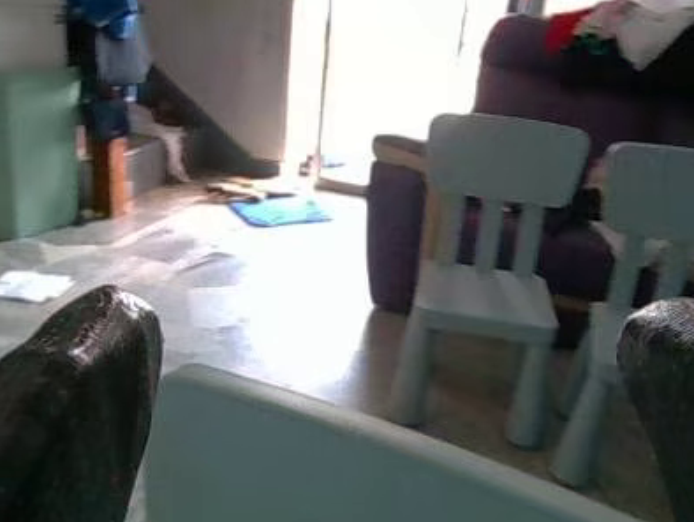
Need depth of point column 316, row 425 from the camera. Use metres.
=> around 0.412 metres
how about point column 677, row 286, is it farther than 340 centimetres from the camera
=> no
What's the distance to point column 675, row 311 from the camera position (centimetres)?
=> around 9.7 centimetres
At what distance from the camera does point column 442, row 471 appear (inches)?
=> around 15.1 inches
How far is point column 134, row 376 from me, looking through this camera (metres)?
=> around 0.087 metres
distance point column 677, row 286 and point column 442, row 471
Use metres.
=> around 1.174 metres
